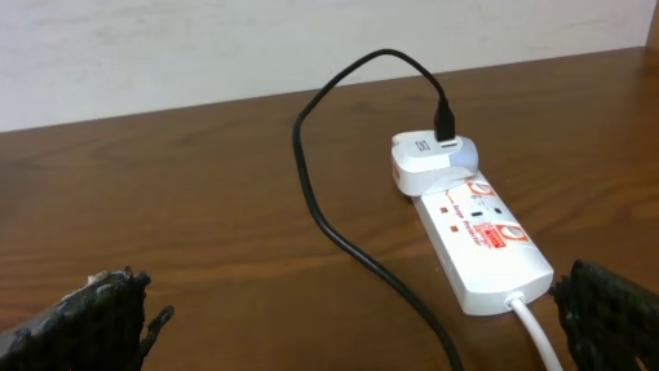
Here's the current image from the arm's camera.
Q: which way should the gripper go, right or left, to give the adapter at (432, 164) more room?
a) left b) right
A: a
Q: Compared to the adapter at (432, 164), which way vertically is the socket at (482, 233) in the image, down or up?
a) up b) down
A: b
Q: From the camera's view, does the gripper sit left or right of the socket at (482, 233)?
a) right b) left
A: b
